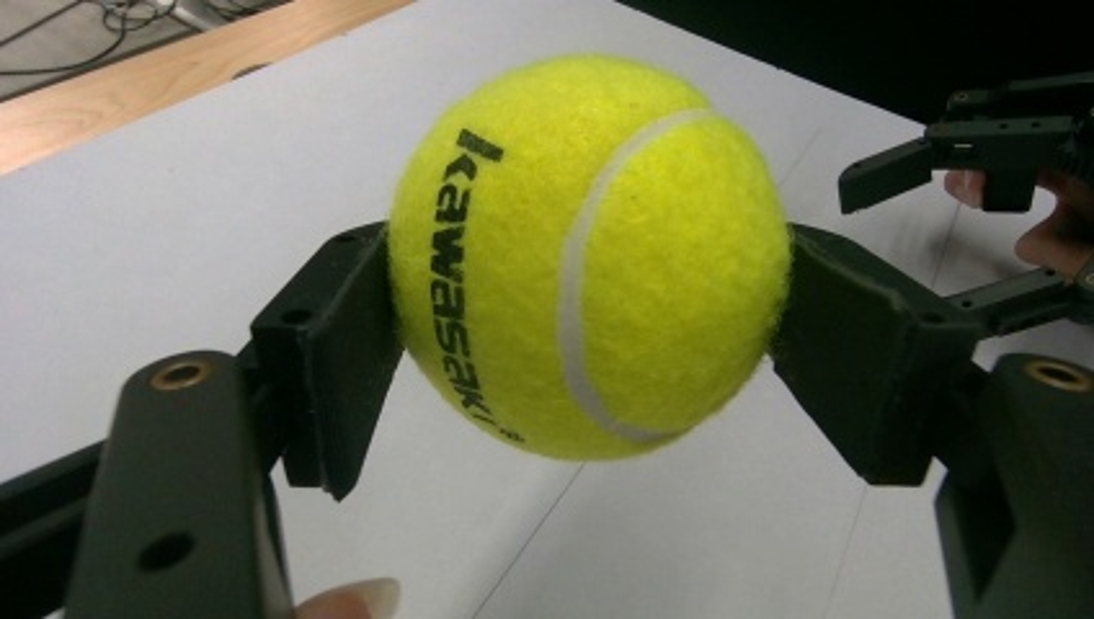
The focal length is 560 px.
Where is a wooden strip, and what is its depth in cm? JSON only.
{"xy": [50, 119], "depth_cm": 32.9}
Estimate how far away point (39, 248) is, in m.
0.243
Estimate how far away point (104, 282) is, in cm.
23.5
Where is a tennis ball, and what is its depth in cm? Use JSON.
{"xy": [589, 233], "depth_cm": 6.4}
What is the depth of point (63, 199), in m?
0.262
